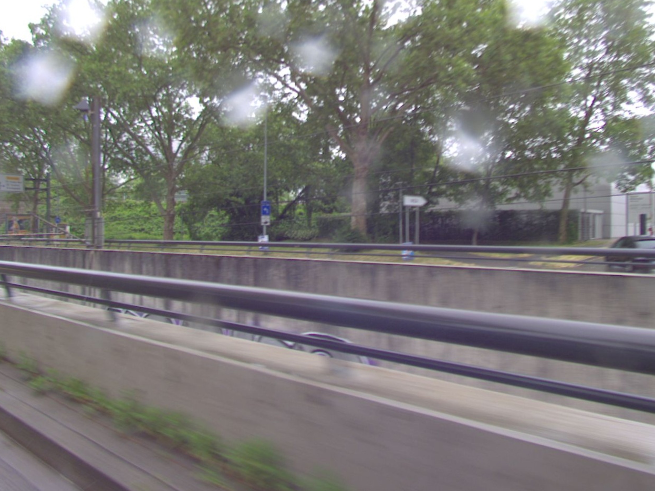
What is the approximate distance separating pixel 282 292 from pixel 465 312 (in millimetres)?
5330

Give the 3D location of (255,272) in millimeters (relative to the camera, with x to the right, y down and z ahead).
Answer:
(-2036, 725, 14822)

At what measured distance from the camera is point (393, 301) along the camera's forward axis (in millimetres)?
11644

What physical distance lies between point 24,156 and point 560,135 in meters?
58.4

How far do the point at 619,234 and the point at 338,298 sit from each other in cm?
4229

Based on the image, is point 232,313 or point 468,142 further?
point 468,142

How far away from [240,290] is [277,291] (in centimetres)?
158

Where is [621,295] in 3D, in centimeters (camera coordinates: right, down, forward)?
(486, 80, 859)

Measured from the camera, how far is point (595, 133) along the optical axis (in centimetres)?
3571

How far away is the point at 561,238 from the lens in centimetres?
3646

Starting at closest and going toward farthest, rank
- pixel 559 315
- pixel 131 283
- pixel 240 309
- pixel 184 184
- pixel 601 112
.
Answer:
1. pixel 559 315
2. pixel 240 309
3. pixel 131 283
4. pixel 601 112
5. pixel 184 184

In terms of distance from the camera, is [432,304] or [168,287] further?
[168,287]

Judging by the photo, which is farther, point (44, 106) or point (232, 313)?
point (44, 106)

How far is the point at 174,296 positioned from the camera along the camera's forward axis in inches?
693

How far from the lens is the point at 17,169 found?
58673mm

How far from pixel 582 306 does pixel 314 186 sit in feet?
141

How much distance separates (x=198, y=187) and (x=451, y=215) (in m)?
23.8

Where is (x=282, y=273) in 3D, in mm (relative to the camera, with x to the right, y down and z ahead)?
(-1187, 710, 14074)

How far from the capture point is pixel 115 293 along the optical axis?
66.9 feet

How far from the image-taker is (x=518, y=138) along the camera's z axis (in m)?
34.8

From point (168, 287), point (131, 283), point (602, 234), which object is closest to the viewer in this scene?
point (168, 287)

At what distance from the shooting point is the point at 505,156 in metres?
36.0

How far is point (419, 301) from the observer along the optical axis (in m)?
11.2
